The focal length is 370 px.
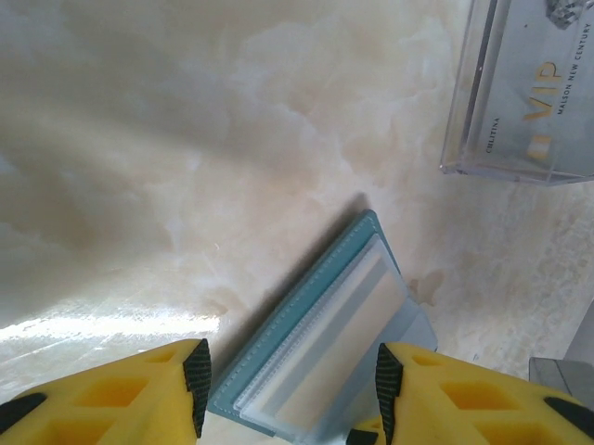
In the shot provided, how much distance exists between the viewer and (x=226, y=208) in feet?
0.404

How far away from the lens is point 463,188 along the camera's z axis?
217 millimetres

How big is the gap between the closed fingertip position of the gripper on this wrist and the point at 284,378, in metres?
0.070

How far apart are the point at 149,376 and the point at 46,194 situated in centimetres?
5.4

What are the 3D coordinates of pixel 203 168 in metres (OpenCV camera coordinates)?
(-0.027, -0.018, 0.114)

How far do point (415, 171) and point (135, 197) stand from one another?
0.133 meters

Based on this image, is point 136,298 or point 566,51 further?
point 566,51

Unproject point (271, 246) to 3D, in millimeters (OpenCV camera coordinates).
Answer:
(-7, 8, 141)

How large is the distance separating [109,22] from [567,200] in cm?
40.6

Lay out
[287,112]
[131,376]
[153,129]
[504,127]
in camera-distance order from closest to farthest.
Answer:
1. [131,376]
2. [153,129]
3. [287,112]
4. [504,127]

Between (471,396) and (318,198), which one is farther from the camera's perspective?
(318,198)

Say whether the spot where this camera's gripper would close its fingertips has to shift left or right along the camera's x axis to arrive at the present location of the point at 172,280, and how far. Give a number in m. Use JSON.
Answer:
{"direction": "left", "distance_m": 0.040}

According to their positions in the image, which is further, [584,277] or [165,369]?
[584,277]

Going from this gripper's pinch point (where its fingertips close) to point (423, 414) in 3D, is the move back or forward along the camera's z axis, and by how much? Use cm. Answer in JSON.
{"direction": "back", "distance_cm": 3.0}

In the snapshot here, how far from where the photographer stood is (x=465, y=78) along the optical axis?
0.179 metres

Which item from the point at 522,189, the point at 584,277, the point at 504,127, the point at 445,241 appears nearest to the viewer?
the point at 504,127

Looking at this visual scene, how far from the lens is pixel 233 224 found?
5.00 inches

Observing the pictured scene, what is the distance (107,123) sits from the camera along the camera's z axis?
0.306 feet

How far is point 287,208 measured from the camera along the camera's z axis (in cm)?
13.9

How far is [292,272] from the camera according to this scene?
0.500ft

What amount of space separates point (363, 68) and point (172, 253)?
0.322 ft

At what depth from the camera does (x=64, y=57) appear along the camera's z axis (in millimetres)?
84

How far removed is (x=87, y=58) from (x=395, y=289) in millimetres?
166

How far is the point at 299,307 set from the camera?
0.495ft

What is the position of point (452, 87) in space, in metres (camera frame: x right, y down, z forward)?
(0.079, -0.068, 0.177)

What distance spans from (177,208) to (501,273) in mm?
290

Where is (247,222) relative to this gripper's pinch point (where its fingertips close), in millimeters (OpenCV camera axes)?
(-16, -35, 37)
